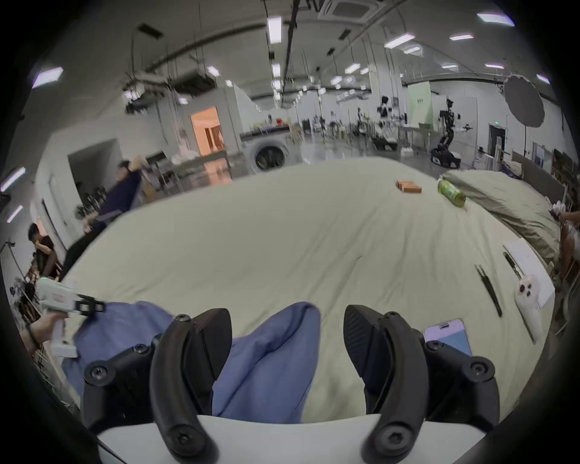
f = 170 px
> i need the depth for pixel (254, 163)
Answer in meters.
1.918 m.
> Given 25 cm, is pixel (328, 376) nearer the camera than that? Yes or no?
Yes.
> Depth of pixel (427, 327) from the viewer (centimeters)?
15.7 cm.
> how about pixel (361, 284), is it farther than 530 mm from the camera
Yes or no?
No.
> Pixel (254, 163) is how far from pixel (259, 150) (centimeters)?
16.8 cm.
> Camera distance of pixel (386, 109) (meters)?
3.241 m.
